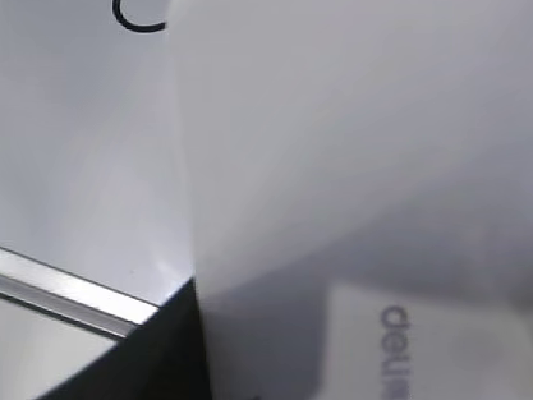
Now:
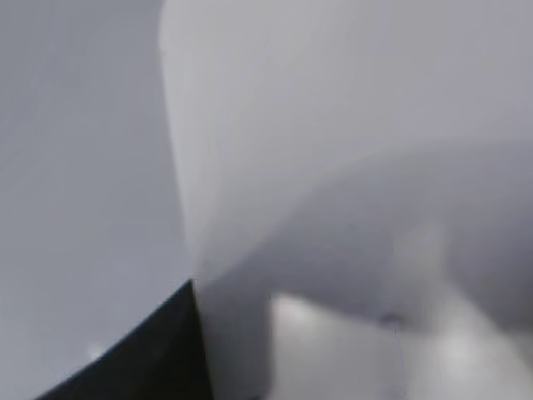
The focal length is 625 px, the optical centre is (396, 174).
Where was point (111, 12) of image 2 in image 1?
out of view
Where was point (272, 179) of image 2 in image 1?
out of view
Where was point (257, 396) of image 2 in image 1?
moved
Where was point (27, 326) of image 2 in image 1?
[118, 38]
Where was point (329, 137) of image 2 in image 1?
out of view
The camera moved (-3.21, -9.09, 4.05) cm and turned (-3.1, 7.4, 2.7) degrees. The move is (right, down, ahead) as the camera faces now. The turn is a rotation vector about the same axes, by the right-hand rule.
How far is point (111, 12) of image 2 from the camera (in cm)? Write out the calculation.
In image 1: out of view, so can't triangulate
Estimated depth ≈ 13.3 cm
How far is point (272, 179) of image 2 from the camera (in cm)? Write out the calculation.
In image 1: out of view, so can't triangulate
Estimated depth ≈ 9.0 cm
